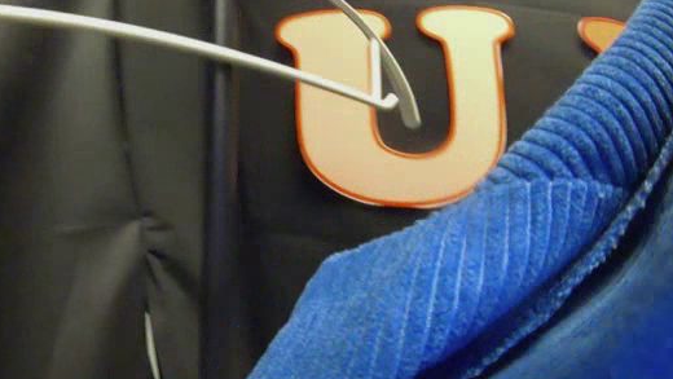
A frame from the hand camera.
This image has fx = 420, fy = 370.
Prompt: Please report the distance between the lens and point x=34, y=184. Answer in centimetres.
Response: 41.0

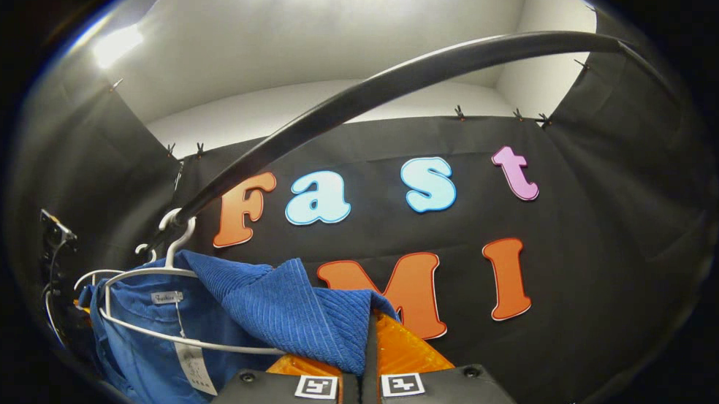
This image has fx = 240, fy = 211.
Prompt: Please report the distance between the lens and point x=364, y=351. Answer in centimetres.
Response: 8.5

